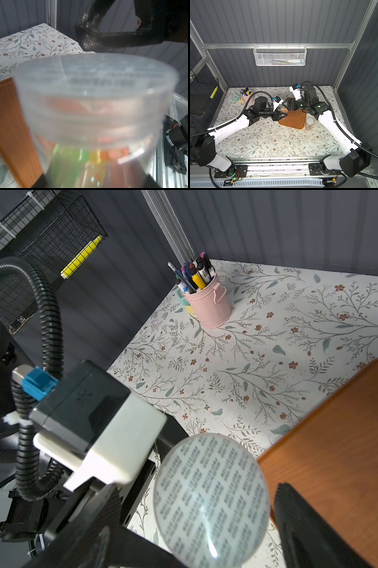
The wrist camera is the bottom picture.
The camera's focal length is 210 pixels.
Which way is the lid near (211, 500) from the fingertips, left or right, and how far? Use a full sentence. Centering the tool tip on the lid near (211, 500) calls for a sideways translation of 0.5 centimetres to the right.
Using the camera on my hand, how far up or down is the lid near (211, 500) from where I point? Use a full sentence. The vertical component of the lid near (211, 500)'s offset from the gripper axis, in the wrist image, is 0.5 centimetres down.
